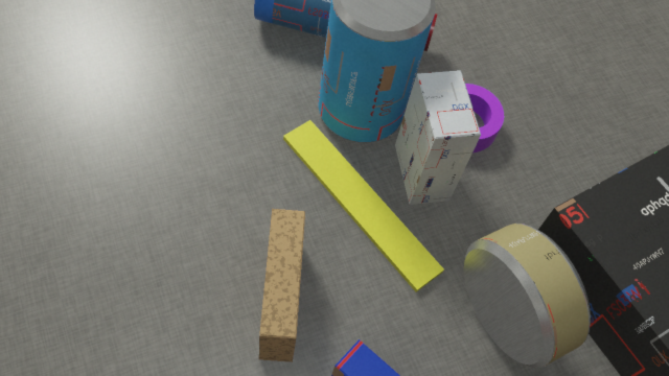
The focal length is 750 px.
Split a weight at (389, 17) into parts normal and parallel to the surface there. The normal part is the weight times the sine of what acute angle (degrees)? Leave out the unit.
90
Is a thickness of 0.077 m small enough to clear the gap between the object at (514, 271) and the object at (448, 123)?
No
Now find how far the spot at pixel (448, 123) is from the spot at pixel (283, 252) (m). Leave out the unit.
0.130
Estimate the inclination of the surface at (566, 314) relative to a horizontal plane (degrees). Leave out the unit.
40
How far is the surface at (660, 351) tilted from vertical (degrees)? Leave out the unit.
0
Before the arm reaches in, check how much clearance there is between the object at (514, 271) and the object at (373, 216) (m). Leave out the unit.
0.018
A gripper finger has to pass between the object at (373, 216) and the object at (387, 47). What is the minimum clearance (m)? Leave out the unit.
0.007
